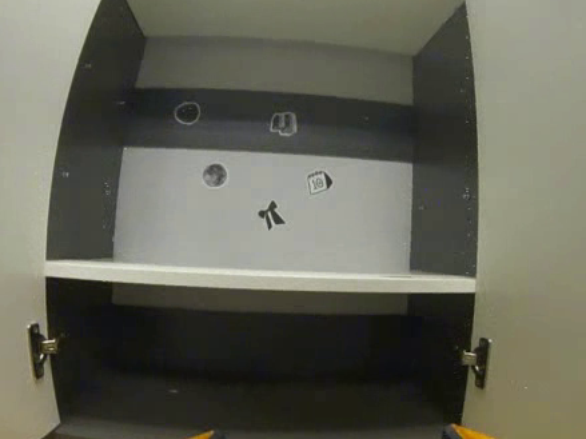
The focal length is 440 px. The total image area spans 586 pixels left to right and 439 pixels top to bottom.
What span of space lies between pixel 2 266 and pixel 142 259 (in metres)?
0.364

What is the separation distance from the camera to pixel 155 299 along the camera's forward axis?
62.5 centimetres

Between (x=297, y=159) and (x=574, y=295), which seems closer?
(x=574, y=295)

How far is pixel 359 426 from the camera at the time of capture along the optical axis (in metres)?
0.445

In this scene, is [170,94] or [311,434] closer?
[311,434]

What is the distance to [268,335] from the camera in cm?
64.5

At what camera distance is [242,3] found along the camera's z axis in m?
0.558

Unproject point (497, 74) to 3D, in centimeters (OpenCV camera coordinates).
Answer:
(21.0, -18.1, 39.9)

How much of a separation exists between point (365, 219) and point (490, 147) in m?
0.301

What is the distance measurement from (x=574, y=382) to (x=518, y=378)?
0.252 ft

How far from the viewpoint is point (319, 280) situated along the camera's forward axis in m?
0.401

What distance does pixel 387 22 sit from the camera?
1.932 ft

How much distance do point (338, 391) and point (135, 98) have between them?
0.601m

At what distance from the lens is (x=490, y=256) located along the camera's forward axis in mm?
404

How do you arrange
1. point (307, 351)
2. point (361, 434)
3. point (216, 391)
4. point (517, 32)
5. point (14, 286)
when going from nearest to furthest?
point (14, 286) < point (517, 32) < point (361, 434) < point (216, 391) < point (307, 351)

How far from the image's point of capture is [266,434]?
424mm

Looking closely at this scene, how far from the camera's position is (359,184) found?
26.98 inches

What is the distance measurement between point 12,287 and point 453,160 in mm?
514

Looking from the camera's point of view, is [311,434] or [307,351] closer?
[311,434]

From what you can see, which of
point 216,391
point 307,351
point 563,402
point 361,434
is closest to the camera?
point 563,402

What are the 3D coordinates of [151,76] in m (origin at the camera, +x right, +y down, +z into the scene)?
(-0.237, -0.267, 0.651)

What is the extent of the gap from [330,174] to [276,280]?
12.80 inches

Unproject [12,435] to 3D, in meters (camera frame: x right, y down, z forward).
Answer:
(-0.250, 0.198, 0.265)
